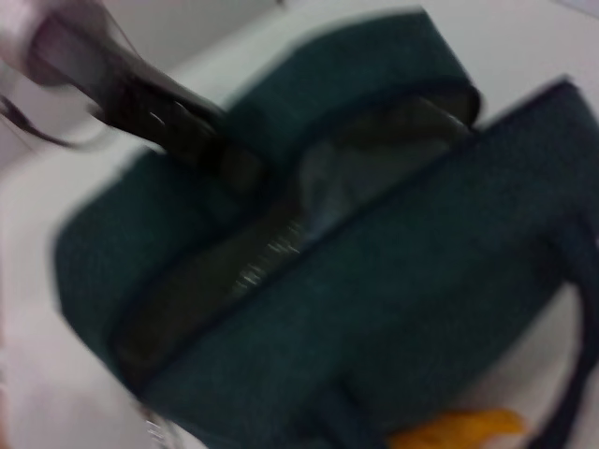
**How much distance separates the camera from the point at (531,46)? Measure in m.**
0.489

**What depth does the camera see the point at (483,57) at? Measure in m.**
0.501

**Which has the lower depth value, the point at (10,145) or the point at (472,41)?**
point at (472,41)

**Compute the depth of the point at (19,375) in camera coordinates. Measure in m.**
0.443

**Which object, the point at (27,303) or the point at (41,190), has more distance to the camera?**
point at (41,190)

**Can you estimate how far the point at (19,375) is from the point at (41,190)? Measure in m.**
0.247

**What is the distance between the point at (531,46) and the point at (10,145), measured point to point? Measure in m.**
1.148

